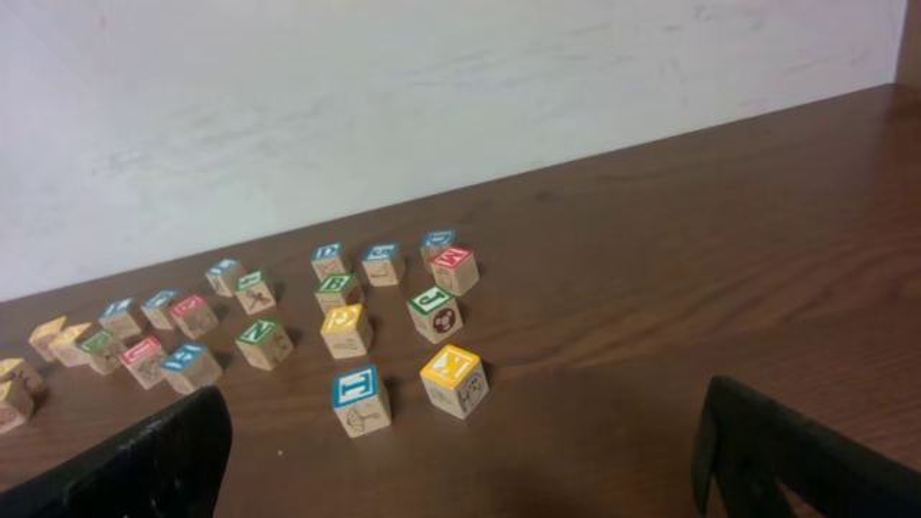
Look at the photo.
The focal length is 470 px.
Would a person facing the camera see the blue-faced cube @ (190,367) to the right of the block @ (452,374)?
Answer: yes
If you stood in front of the camera looking at it, would the blue-faced cube @ (190,367) be on your left?
Answer: no
